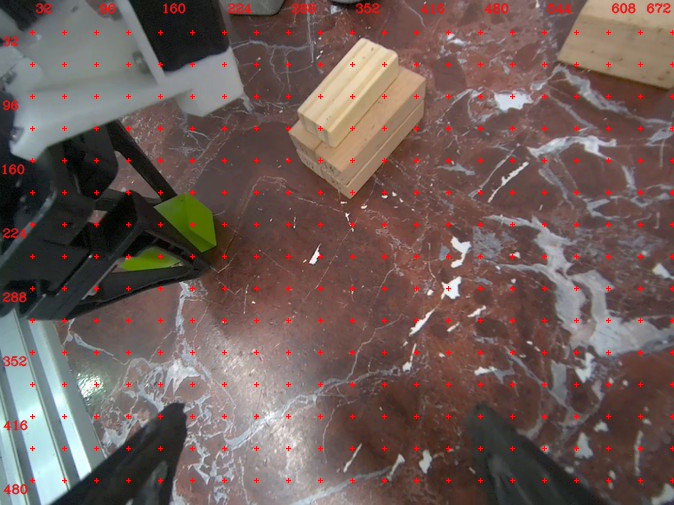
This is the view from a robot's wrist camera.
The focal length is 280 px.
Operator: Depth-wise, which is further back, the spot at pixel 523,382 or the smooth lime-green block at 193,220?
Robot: It's the smooth lime-green block at 193,220.
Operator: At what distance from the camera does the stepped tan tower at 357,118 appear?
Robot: Around 17.0 centimeters.
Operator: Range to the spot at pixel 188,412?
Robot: Depth: 17.2 centimeters.
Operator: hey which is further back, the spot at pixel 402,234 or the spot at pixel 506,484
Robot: My answer is the spot at pixel 402,234.
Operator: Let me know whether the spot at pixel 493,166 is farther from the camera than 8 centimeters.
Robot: yes
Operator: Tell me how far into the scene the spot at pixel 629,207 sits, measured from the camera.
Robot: Somewhere near 15.7 centimeters.
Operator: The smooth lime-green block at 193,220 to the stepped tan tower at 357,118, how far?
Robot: Around 12.2 centimeters, point to point.
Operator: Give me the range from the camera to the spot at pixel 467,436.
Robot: About 14.0 centimeters from the camera.
